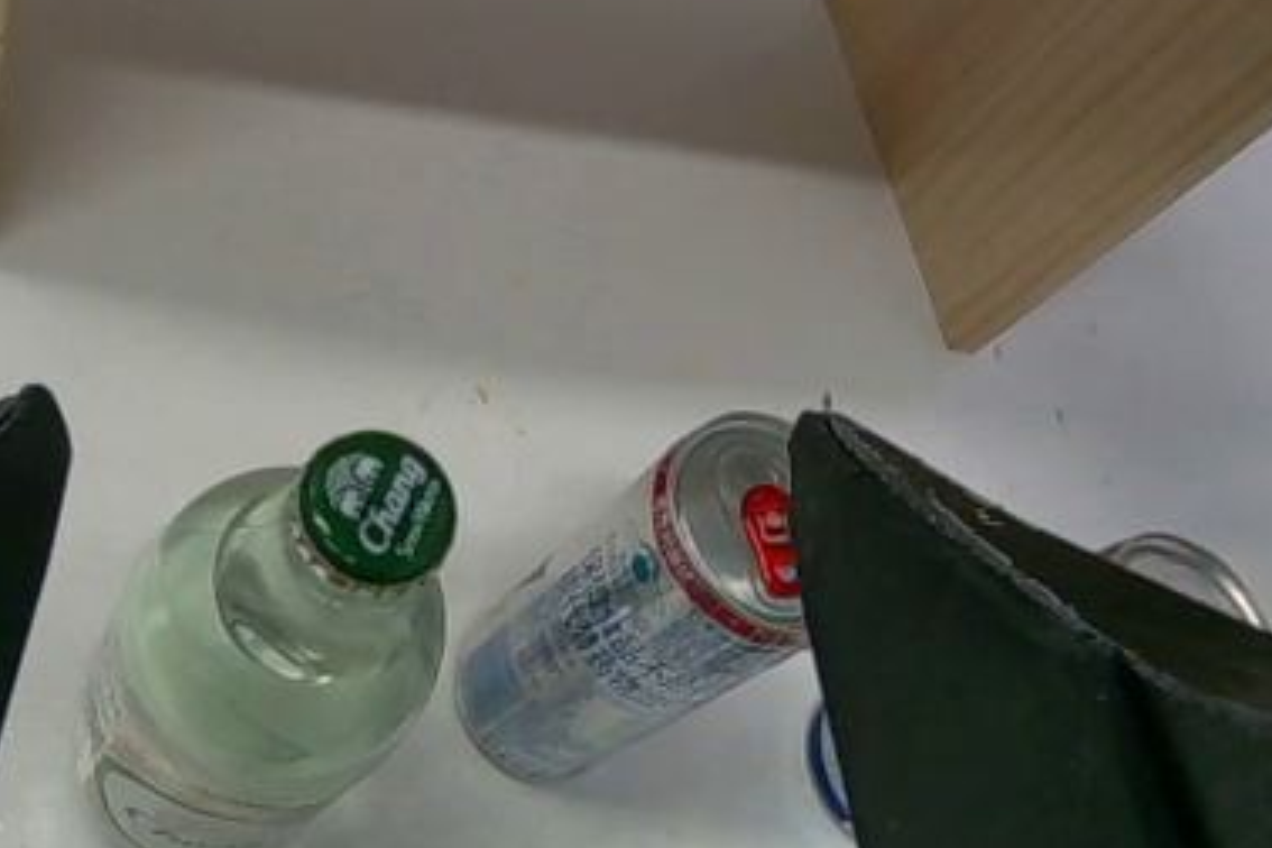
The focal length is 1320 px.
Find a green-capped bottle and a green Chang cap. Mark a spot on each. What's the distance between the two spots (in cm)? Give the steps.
Green-capped bottle: pixel (280, 630), depth ≈ 23.2 cm
Green Chang cap: pixel (378, 503), depth ≈ 21.4 cm
Gap across the image ≈ 3.2 cm
Depth gap = 23.2 - 21.4 = 1.8 cm
Distance = √(gap across the image² + depth gap²) = √(3.2² + 1.8²) = 3.7 cm
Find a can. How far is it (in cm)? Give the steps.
Position in the image: (667, 607)
Edges: (597, 526), (697, 706)
Apparent size = √((697 - 597)² + (706 - 526)²) = 206 px
True size ≈ 4.7 cm
Depth = focal length × true size / apparent size = 1320 × 4.7 / 206 = 30.1 cm
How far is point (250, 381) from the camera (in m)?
0.407
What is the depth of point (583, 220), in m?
0.495
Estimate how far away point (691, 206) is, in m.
0.520
